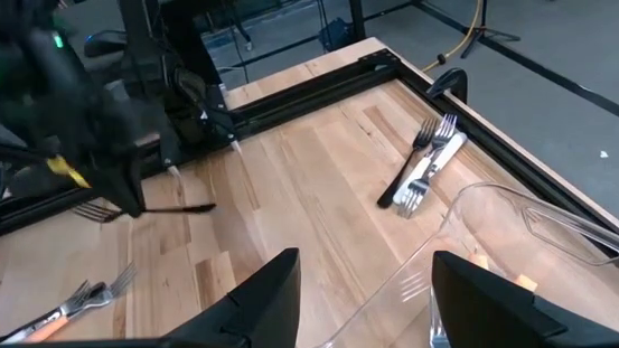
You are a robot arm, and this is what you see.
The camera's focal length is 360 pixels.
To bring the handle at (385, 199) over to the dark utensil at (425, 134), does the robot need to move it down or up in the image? Up.
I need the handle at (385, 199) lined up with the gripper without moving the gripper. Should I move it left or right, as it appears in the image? Left.
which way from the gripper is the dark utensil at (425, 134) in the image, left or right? Right.
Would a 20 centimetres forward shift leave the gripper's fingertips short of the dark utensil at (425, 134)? Yes.
